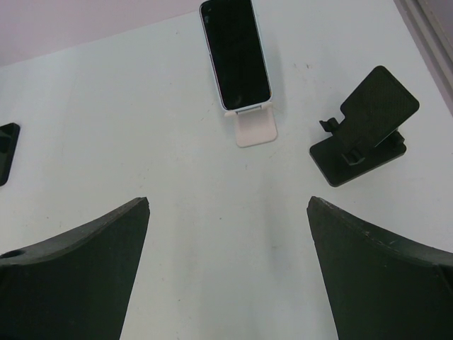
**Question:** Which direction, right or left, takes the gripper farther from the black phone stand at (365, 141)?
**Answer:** Left.

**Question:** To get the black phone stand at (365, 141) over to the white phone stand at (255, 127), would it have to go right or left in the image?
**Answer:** Left.

